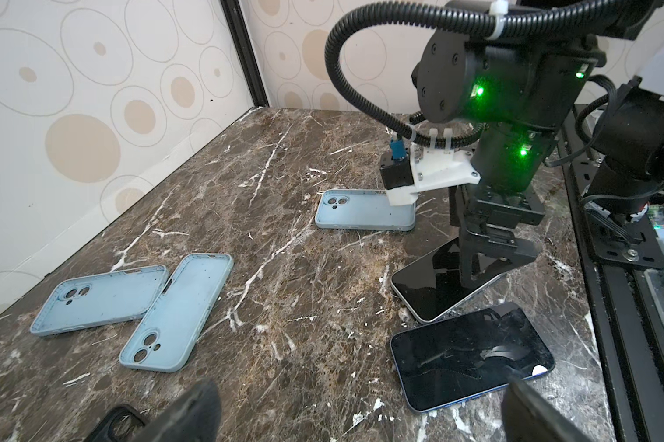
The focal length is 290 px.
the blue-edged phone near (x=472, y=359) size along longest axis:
5.7 in
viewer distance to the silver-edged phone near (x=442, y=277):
13.9 in
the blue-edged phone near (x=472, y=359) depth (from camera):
11.1 in
